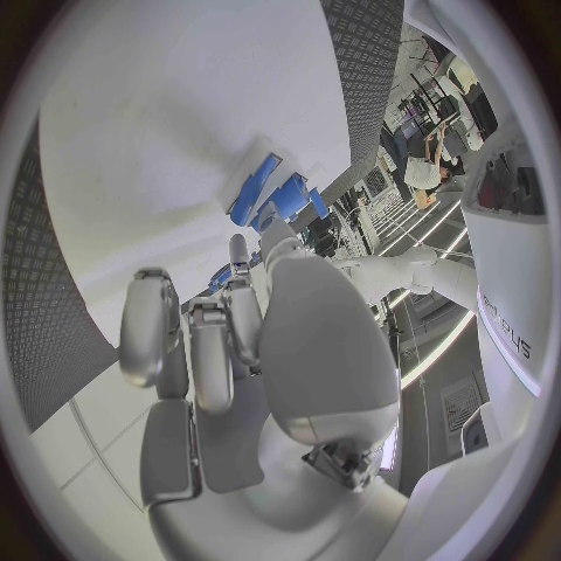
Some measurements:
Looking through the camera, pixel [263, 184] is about 10.9 centimeters away.
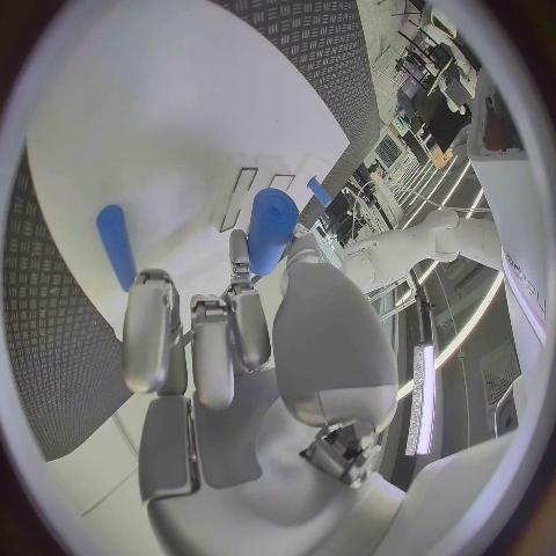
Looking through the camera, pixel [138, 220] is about 7.2 centimeters away.
